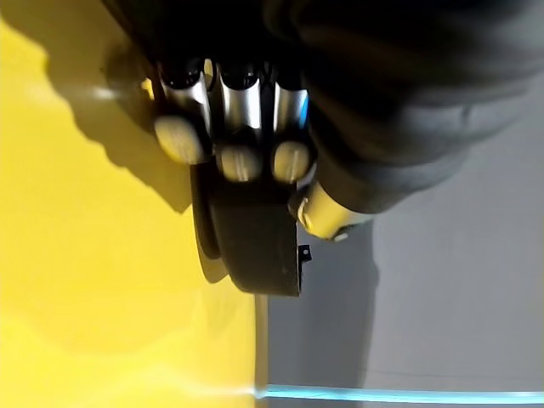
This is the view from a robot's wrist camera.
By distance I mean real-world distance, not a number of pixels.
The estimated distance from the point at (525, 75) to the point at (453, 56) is 1.7 cm.
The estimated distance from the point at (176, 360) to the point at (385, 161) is 9.4 cm.
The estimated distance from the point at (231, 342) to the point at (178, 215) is 14.4 cm.
